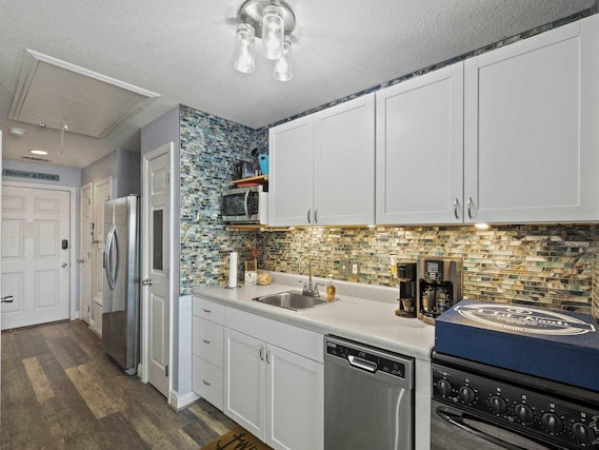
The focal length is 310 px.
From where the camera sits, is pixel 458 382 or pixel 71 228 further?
pixel 71 228

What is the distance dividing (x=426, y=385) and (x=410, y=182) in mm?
961

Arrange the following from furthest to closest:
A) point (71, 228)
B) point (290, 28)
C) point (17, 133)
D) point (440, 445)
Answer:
point (71, 228) > point (17, 133) > point (290, 28) > point (440, 445)

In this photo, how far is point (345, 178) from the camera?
1929mm

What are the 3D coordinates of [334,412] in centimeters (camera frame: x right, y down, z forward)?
(18, 93, 155)

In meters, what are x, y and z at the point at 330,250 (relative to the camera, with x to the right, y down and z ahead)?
(0.25, 0.20, 2.50)

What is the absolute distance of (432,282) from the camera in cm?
158

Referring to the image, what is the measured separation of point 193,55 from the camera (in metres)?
1.81

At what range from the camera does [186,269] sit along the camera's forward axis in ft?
8.48

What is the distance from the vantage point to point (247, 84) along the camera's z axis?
2159mm

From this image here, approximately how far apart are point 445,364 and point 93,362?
3653 mm

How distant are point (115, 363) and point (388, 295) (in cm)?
300

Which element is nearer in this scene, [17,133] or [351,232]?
[351,232]

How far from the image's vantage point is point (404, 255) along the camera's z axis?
2.03 metres

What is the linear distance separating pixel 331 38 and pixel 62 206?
5133mm

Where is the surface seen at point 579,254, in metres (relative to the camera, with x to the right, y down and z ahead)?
(1.30, 0.14, 1.39)

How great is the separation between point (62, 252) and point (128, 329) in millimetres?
2821

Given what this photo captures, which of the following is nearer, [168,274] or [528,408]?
[528,408]

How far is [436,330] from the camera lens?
1225mm

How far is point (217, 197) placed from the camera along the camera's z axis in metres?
2.82

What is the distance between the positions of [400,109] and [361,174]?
411 millimetres

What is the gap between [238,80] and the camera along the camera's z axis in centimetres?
210

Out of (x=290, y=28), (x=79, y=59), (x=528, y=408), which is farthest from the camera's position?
(x=79, y=59)
